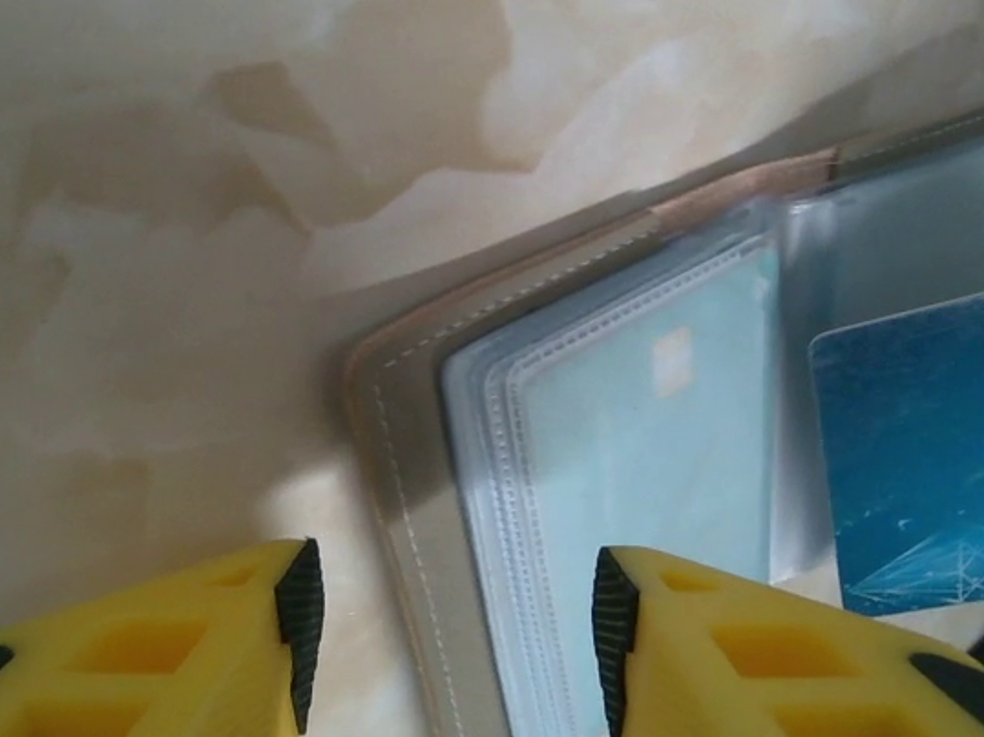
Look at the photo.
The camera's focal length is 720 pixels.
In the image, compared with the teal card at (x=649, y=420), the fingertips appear lower.
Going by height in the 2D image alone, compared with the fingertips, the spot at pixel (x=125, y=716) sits lower.
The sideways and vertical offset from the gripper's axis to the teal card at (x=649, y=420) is 3.1 cm to the right and 0.5 cm up.
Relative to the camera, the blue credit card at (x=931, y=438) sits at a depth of 13.0 cm.
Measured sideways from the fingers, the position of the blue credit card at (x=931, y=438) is 8.7 cm to the right.
